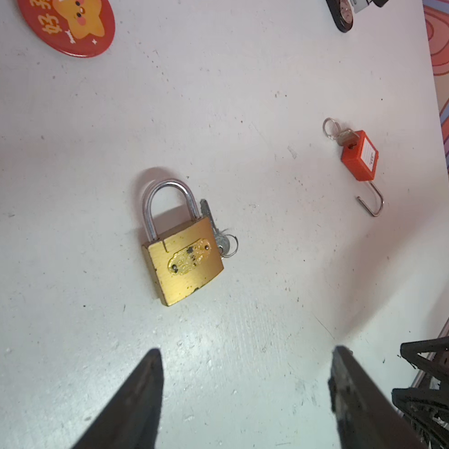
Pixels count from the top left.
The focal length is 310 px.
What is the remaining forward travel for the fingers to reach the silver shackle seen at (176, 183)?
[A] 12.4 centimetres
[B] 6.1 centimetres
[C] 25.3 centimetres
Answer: A
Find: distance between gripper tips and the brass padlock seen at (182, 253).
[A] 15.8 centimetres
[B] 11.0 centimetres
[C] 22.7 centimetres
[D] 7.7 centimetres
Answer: B
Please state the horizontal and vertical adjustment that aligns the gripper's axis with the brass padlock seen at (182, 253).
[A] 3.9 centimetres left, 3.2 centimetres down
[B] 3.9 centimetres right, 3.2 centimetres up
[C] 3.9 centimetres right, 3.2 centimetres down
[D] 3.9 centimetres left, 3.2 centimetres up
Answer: A
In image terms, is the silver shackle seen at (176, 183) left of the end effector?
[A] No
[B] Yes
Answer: B
